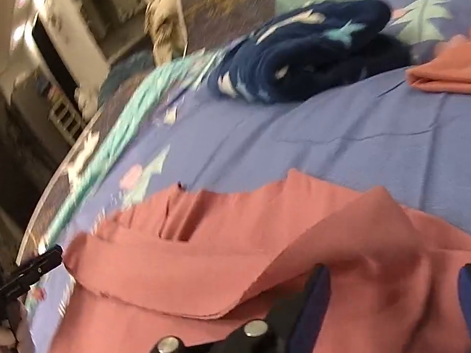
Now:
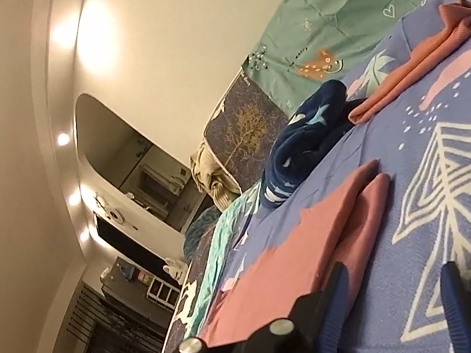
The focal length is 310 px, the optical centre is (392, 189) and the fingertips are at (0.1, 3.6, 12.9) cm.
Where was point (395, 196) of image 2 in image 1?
out of view
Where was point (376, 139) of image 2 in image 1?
[460, 146]
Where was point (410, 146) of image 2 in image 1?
out of view
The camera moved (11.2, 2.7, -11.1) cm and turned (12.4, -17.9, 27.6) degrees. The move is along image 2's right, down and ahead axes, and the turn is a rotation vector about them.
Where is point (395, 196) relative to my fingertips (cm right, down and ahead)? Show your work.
Same point in image 1: out of view, so can't triangulate
Depth by eye ≈ 20.2 cm
Right of the camera = (x − centre x) × depth ÷ focal length = (395 − 392) × 20.2 ÷ 310 = 0.2 cm
Down from the camera = (y − centre y) × depth ÷ focal length = (196 − 189) × 20.2 ÷ 310 = 0.5 cm
From the fingertips = (right, down, depth) − fingertips = (0.2, 0.5, 20.2) − (0.1, 3.6, 12.9) = (0.1, -3.1, 7.3) cm
Is that point where the fingertips would close? no
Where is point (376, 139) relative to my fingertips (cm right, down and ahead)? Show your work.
Same point in image 1: (460, 146)
Lens distortion: small
With the camera's turn undone = (460, 146) rotated by (-12.4, 17.9, -27.6) degrees = (551, 156)
Disparity in x = 551 − 376 = 175 px
Pixels from centre = 551 − 392 = 159 px
Depth = (focal length × move right − pixels from centre × move ahead) ÷ disparity = (310 × 11.2 − 159 × (-11.1)) ÷ 175 = (3472 − (-1764.9)) ÷ 175 = 5236.9 ÷ 175 = 29.9 cm
Right of the camera = (x − centre x) × depth ÷ focal length = (376 − 392) × 29.9 ÷ 310 = -1.5 cm
Down from the camera = (y − centre y) × depth ÷ focal length = (139 − 189) × 29.9 ÷ 310 = -4.8 cm
From the fingertips = (right, down, depth) − fingertips = (-1.5, -4.8, 29.9) − (0.1, 3.6, 12.9) = (-1.6, -8.4, 17.0) cm
Is that point where the fingertips would close? no
